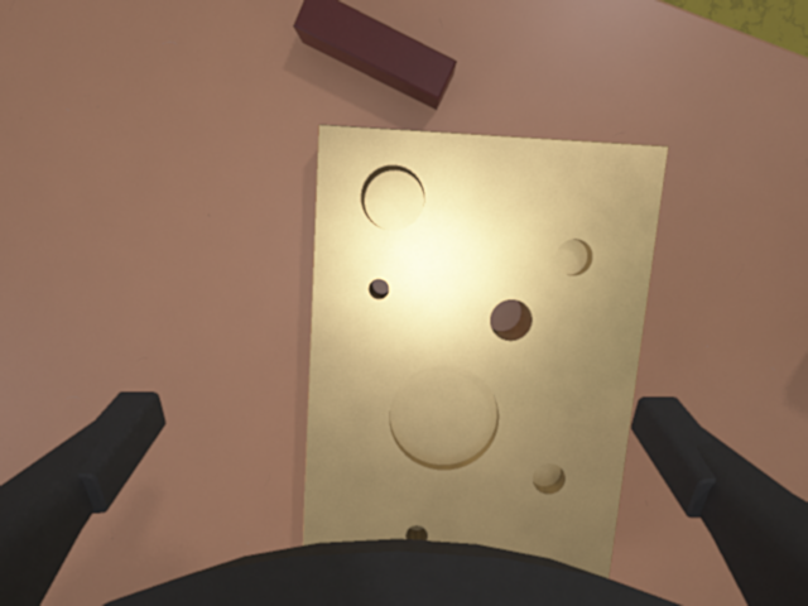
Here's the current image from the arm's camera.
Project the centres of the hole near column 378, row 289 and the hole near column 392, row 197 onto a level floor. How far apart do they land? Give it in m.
0.04
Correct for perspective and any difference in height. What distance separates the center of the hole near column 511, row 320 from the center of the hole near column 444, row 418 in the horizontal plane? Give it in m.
0.05
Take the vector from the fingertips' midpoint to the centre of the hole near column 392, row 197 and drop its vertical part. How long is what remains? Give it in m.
0.06
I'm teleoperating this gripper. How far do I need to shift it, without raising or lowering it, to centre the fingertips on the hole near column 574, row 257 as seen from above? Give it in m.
0.07
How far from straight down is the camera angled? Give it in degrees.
8
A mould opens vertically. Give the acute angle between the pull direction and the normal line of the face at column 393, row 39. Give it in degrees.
1
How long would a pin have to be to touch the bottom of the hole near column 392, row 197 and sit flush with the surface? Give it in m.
0.02
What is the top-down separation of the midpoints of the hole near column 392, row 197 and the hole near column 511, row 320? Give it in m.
0.07
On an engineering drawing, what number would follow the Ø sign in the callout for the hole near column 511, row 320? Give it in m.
0.02
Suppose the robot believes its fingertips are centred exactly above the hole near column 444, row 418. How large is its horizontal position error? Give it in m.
0.04
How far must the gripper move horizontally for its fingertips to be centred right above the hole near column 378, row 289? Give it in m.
0.02
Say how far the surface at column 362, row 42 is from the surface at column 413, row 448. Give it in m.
0.17
